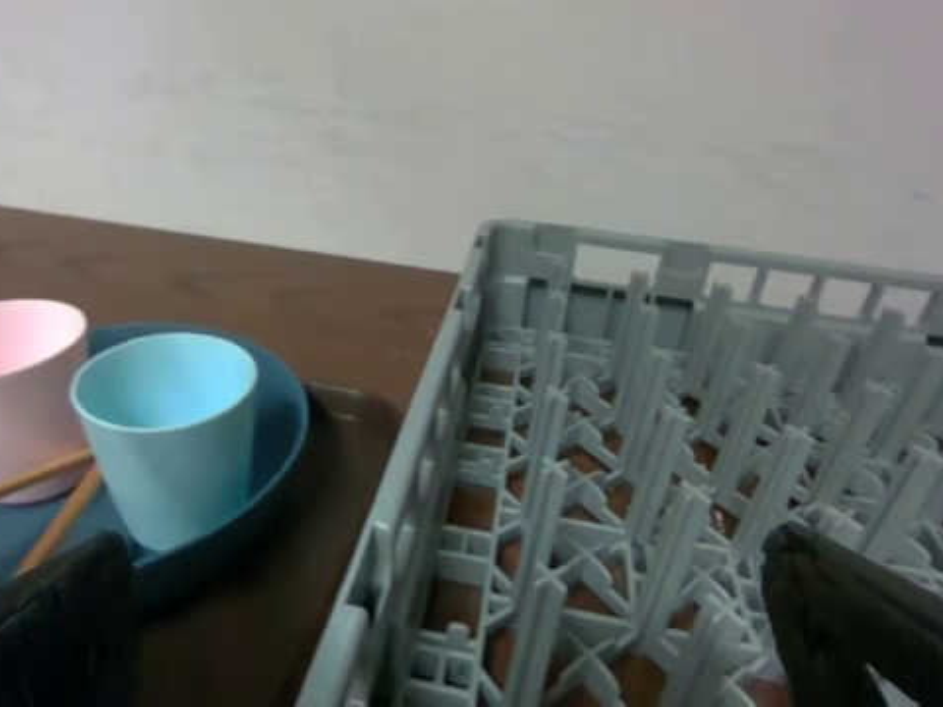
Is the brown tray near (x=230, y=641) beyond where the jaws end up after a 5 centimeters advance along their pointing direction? yep
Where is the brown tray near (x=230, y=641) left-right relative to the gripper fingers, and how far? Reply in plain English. Lining my fingers up with the brown tray near (x=230, y=641) takes a sideways move of 8.7 centimeters left.
